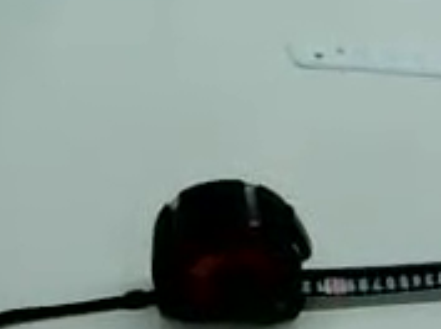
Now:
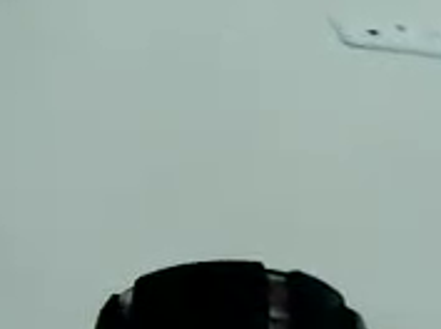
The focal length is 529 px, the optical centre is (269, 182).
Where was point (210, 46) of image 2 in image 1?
[198, 68]
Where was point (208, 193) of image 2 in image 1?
[205, 166]
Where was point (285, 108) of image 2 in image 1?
[254, 111]
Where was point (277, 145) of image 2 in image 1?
[250, 135]
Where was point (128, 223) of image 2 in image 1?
[154, 185]
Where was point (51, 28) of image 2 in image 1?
[78, 57]
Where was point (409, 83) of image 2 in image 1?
[346, 90]
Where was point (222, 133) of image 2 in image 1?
[212, 128]
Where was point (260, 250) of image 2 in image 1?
hidden
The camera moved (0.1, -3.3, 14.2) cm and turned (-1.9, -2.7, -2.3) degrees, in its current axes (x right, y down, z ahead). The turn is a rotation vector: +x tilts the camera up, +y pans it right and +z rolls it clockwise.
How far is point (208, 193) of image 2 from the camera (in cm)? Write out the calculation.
In image 1: (205, 166)
Lens distortion: small
Without the rotation = (205, 166) rotated by (1.9, 2.7, 2.3) degrees = (231, 146)
Disparity in y = 146 - 193 = -47 px
Pixels from centre = 146 - 182 = -36 px
Depth = (focal length * move down - pixels from centre * move ahead) / disparity = (529 * (-3.3) - (-36) * 14.2) / (-47) = (-1745.7 - (-511.2)) / (-47) = -1234.5 / (-47) = 26.3 cm
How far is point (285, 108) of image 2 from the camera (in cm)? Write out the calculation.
In image 1: (254, 111)
Lens distortion: small
Without the rotation = (254, 111) rotated by (1.9, 2.7, 2.3) degrees = (282, 93)
Disparity in y = 93 - 108 = -15 px
Pixels from centre = 93 - 182 = -89 px
Depth = (focal length * move down - pixels from centre * move ahead) / disparity = (529 * (-3.3) - (-89) * 14.2) / (-15) = (-1745.7 - (-1263.8)) / (-15) = -481.9 / (-15) = 32.1 cm
